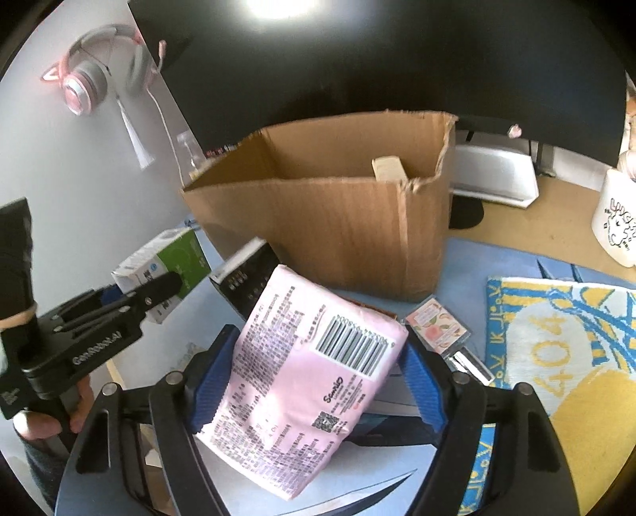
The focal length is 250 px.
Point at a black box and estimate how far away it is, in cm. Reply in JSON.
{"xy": [246, 278], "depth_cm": 16.6}
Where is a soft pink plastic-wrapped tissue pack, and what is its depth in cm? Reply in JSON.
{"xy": [306, 376], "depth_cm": 9.5}
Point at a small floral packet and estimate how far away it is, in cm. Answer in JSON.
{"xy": [437, 325], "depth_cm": 13.8}
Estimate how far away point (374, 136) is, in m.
0.230
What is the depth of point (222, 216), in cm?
18.8
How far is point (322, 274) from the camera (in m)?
0.189
